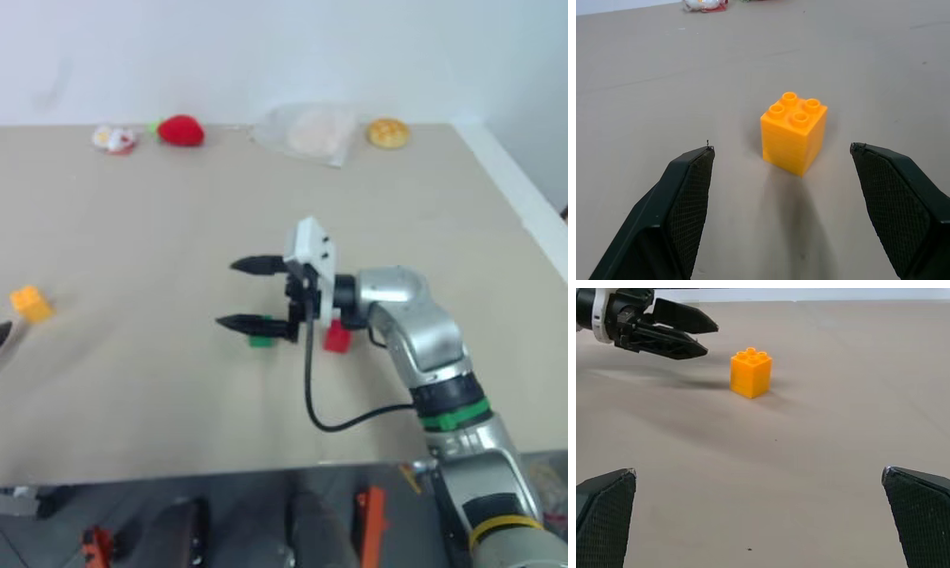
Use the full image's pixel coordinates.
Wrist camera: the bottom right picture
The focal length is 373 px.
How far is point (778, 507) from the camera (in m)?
0.26
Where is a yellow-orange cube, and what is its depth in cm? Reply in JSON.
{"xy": [750, 373], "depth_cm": 36.3}
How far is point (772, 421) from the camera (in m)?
0.35
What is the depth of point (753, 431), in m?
0.34
